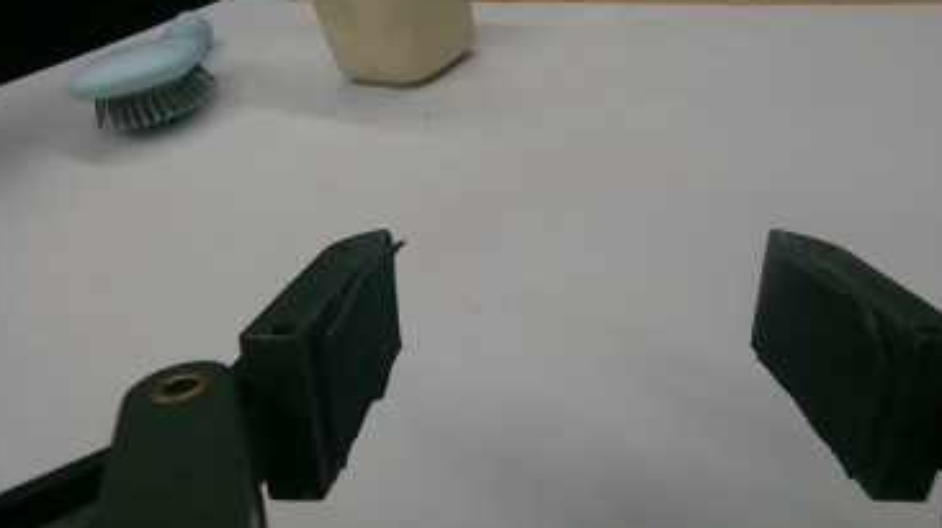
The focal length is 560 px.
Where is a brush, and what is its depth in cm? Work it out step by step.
Location: (147, 81)
Edge pixels: (133, 45), (173, 120)
Span in the image = √((173 - 133)² + (120 - 45)²) = 85 px
Real span ≈ 5.5 cm
Depth = focal length × real span / span in the image = 560 × 5.5 / 85 = 36.2 cm
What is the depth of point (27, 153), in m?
0.364
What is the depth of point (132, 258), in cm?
25.0
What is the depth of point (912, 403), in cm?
7.0
